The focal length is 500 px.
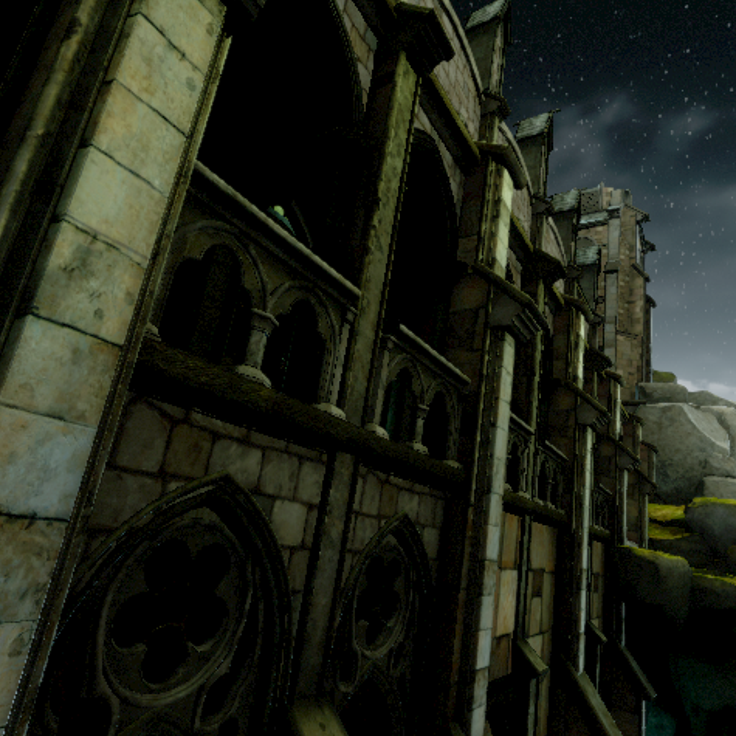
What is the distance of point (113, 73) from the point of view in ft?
8.50

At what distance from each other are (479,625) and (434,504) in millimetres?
1597

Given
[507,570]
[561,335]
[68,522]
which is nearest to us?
[68,522]

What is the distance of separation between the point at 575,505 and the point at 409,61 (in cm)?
980

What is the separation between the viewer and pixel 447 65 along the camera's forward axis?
15.1m

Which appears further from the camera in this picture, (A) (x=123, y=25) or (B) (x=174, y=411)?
(B) (x=174, y=411)

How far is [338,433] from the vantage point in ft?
15.2

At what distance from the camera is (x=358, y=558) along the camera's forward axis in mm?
5070

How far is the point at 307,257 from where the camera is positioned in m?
4.33

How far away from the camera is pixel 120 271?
8.36ft

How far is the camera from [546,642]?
10.6 meters

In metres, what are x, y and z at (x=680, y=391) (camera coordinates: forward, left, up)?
(30.78, -18.64, -1.45)

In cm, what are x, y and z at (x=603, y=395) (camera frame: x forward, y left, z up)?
(1786, -820, -101)

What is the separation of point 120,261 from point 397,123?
4.54 metres

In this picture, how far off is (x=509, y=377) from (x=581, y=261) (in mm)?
28375

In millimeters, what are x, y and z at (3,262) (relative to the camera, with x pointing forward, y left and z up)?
(2227, 1701, 488)

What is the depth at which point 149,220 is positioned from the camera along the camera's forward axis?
271 centimetres

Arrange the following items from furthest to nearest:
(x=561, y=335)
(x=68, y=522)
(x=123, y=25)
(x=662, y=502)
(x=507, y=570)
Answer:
1. (x=662, y=502)
2. (x=561, y=335)
3. (x=507, y=570)
4. (x=123, y=25)
5. (x=68, y=522)

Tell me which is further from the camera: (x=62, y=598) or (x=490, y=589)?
(x=490, y=589)

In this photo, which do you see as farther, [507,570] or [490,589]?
[507,570]

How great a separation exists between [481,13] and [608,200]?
23.0 meters

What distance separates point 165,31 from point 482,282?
19.2 feet

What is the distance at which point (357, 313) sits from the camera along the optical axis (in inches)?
198
